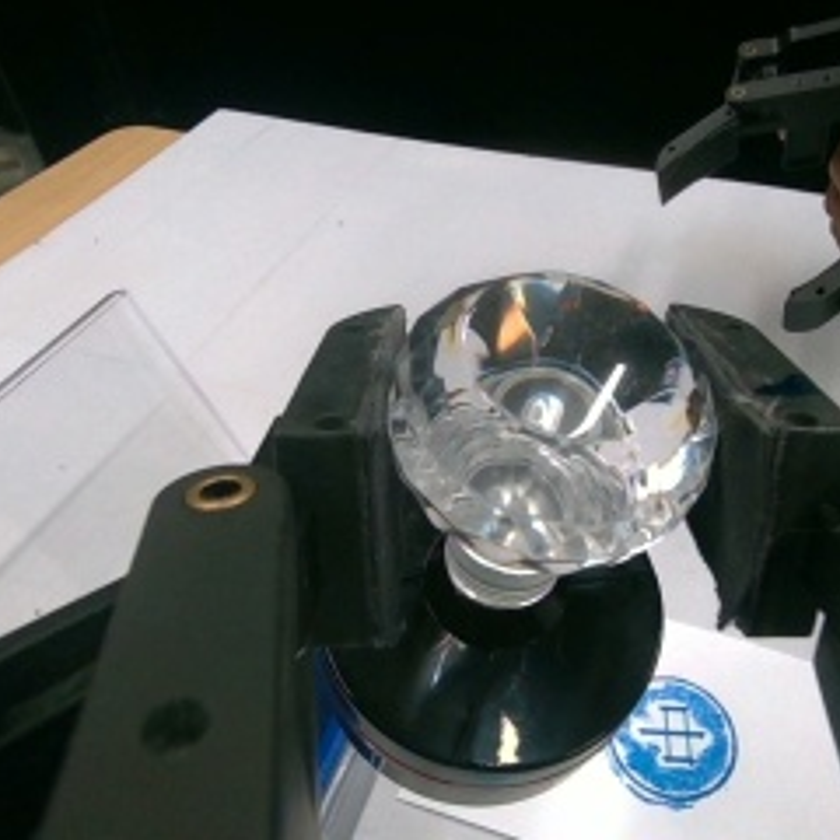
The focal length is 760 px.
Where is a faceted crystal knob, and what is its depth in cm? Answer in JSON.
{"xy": [551, 411], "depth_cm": 9.6}
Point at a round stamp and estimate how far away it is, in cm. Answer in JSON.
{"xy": [673, 743], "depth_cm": 23.6}
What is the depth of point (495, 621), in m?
0.108
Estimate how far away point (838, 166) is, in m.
0.332
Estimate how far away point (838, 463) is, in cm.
8.2
